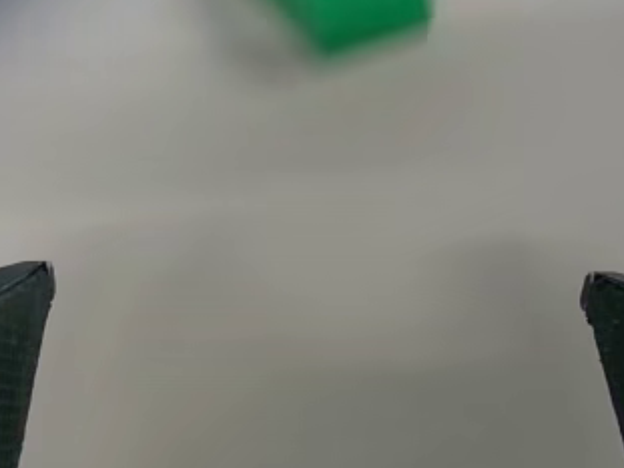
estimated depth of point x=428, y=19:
0.204 meters
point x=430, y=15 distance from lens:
0.203 meters
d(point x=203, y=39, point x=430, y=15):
0.060 meters
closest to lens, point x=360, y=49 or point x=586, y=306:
point x=586, y=306
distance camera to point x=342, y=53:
0.200 meters
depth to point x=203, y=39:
0.213 meters
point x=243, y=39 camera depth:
0.212 meters
